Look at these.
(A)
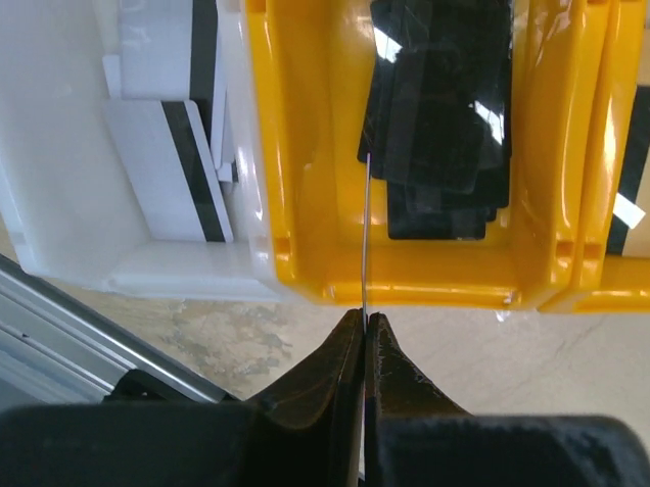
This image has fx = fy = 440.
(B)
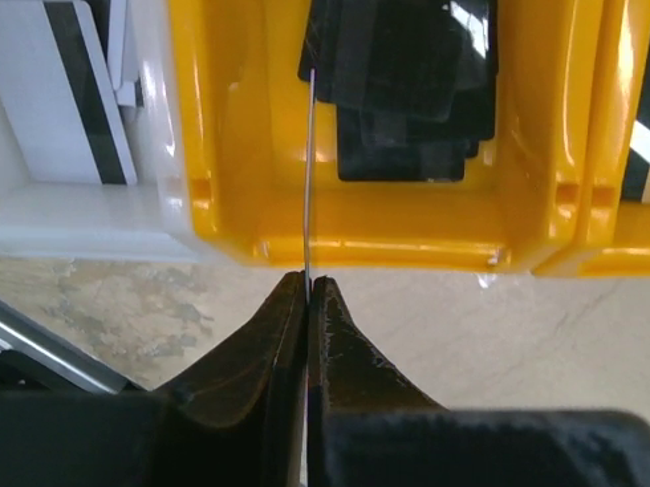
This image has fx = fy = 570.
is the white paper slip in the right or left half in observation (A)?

left

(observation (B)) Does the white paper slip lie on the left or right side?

left

